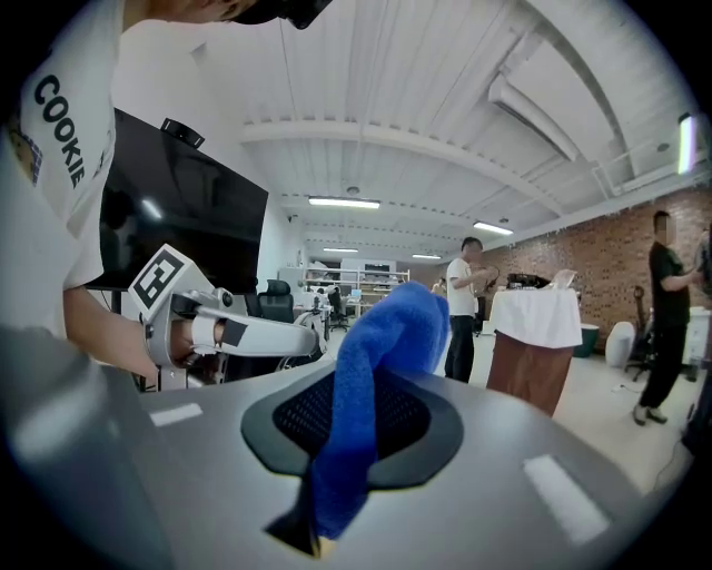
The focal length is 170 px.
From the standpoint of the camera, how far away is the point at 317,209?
3.644m

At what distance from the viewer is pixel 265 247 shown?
104.92 inches

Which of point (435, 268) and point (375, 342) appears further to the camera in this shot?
point (435, 268)

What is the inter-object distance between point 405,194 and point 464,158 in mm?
1351

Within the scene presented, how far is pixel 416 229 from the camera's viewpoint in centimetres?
445.9

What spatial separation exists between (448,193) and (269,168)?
10.345 feet

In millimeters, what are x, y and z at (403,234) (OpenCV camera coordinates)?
(1307, -1302, 4626)

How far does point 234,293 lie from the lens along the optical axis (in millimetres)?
834

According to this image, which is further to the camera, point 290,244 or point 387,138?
point 290,244

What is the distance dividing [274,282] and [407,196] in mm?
2817

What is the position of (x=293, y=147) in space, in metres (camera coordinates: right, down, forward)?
(-0.881, -1.812, 1.867)

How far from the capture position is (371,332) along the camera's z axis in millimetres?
88

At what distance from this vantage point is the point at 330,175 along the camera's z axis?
8.238ft

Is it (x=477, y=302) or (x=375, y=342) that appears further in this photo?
(x=477, y=302)

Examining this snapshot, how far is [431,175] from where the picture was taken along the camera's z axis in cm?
232.1

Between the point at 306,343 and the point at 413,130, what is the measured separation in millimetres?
2416

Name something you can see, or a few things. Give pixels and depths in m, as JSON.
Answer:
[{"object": "cloth", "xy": [379, 357], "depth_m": 0.087}]

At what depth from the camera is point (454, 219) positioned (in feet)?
11.602
